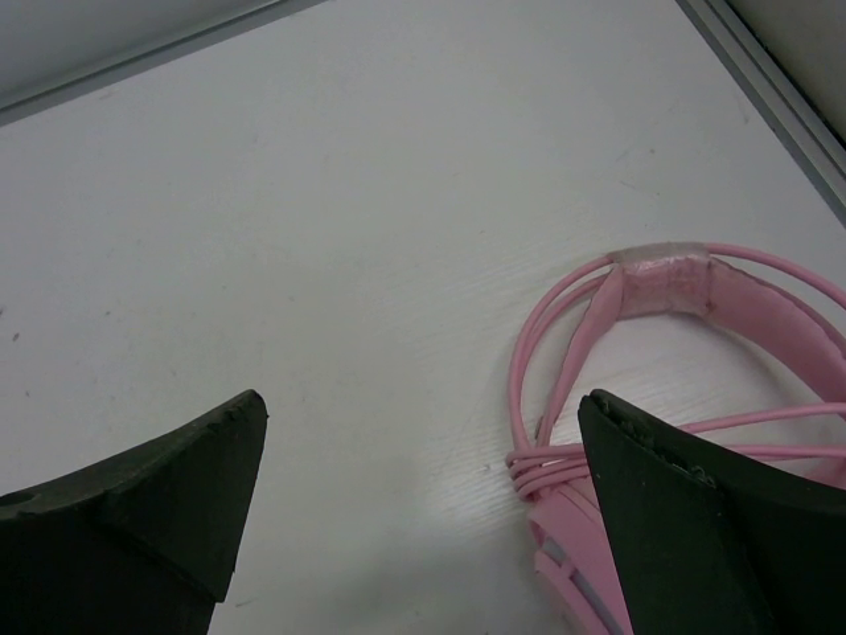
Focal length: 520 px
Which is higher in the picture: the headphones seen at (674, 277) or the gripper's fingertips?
the headphones seen at (674, 277)
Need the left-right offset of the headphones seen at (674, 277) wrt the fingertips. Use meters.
right 0.127 m
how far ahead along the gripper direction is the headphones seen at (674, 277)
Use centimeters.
10.9 cm
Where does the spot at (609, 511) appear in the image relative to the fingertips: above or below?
below
